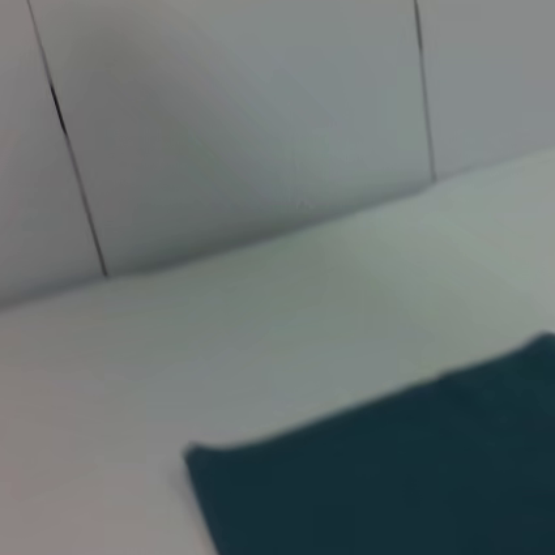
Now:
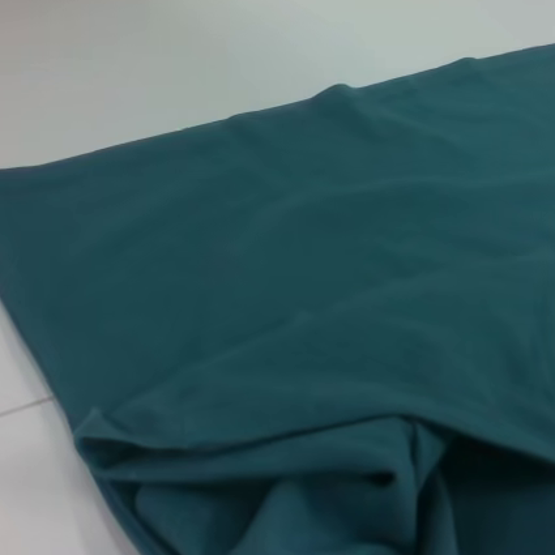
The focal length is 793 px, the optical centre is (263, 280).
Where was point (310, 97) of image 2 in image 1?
[516, 347]
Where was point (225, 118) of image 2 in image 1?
[432, 375]
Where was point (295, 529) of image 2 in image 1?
out of view
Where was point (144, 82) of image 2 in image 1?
[347, 339]
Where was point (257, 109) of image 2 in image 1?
[463, 362]
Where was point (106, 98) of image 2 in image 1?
[314, 359]
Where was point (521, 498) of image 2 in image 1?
out of view
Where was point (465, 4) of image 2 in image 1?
out of view
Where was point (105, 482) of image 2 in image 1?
out of view
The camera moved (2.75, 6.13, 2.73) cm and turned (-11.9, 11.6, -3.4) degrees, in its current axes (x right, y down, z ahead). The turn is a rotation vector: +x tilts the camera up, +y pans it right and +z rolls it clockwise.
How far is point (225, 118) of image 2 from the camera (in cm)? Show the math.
Same point in image 1: (432, 375)
Lens distortion: small
Without the rotation = (432, 375) rotated by (11.9, -11.6, 3.4) degrees = (267, 214)
Disparity in y = 214 − 118 = 96 px
Pixels from centre = 214 − 280 = -66 px
Depth = (focal length × move down − pixels from centre × move ahead) / disparity = (793 × 6.13 − (-66) × 2.73) / 96 = (4861.09 − (-180.18)) / 96 = 5041.27 / 96 = 52.5 cm
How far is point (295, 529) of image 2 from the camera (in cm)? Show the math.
Same point in image 1: out of view, so can't triangulate
Estimated depth ≈ 26.4 cm
